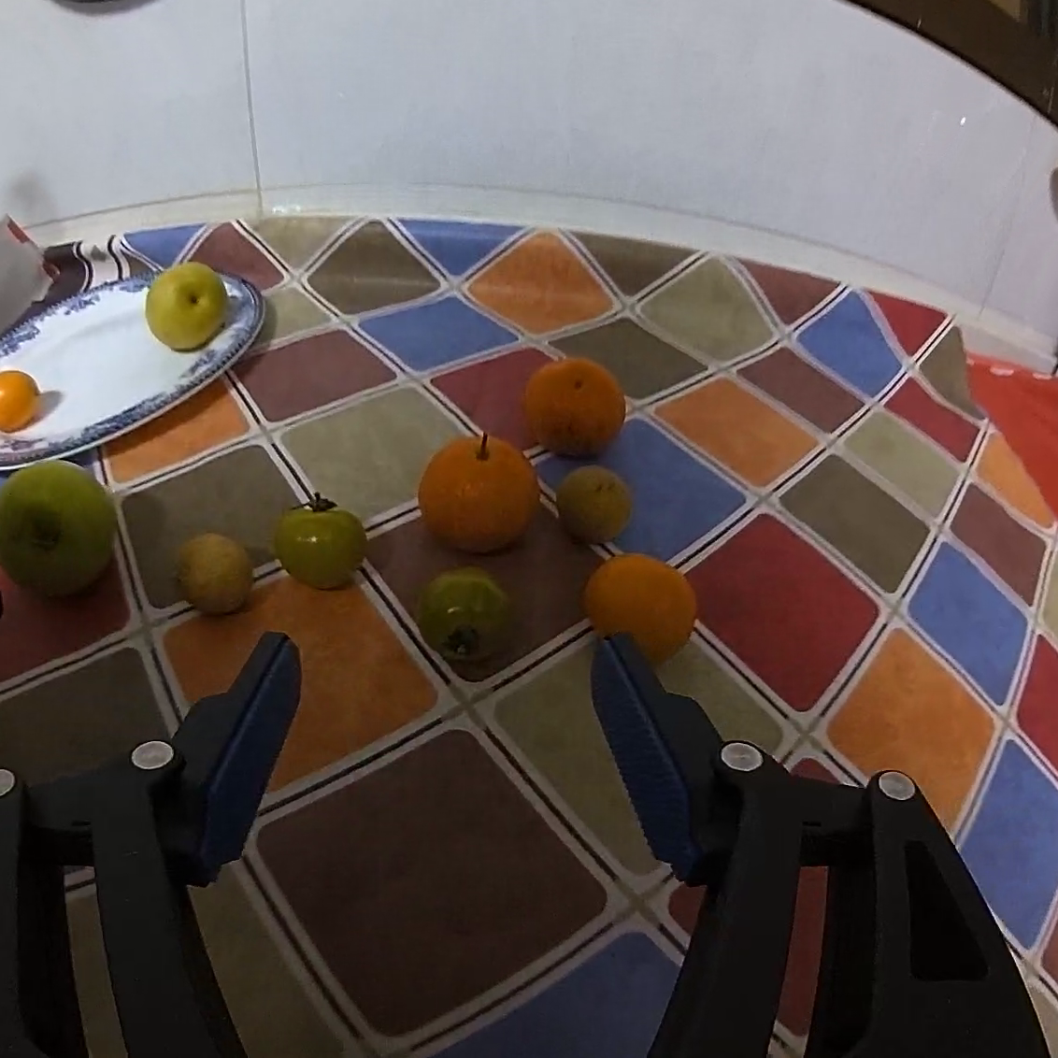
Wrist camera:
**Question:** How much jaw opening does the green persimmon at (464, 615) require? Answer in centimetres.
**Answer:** 2.7 centimeters

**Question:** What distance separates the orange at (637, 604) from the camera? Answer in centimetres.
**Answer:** 15.8 centimeters

